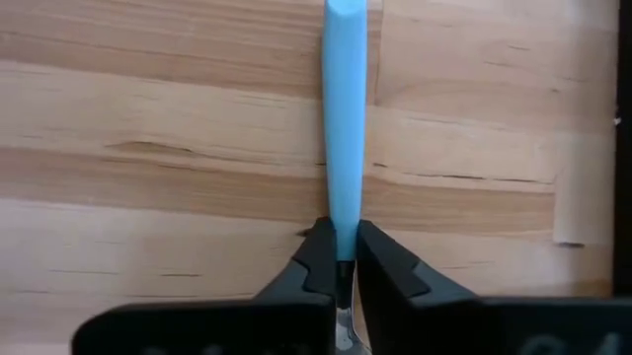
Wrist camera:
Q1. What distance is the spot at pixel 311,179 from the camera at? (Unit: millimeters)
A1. 110

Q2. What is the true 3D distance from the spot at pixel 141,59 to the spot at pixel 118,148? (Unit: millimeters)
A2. 30

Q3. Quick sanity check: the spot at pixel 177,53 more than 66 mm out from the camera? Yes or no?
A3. Yes

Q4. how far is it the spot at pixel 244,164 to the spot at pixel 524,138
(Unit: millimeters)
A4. 104

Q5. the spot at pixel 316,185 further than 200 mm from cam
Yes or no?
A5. No

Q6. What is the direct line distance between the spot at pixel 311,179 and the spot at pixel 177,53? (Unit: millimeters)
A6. 62

